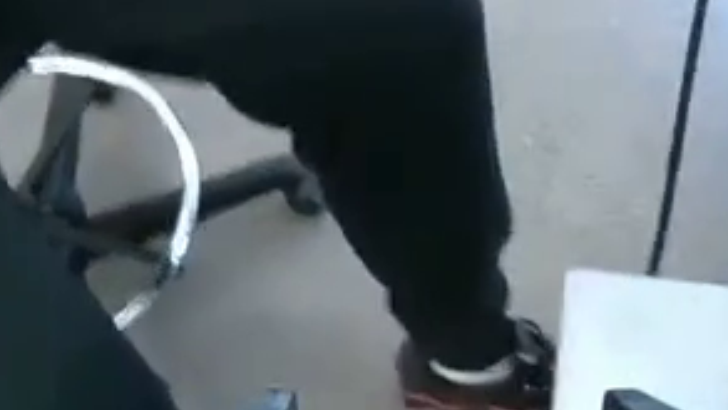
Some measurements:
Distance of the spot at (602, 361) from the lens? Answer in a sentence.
Relative to the camera, the spot at (602, 361) sits at a depth of 19.1 centimetres.
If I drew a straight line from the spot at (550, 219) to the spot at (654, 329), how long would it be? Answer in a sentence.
The spot at (654, 329) lies at a distance from the spot at (550, 219) of about 86.1 centimetres.
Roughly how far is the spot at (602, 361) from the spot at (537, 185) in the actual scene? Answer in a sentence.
Measured point to point, the spot at (602, 361) and the spot at (537, 185) are 90.2 centimetres apart.
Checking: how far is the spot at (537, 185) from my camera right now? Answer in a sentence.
The depth of the spot at (537, 185) is 107.4 centimetres.
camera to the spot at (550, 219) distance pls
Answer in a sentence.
The spot at (550, 219) has a depth from the camera of 103.9 centimetres.
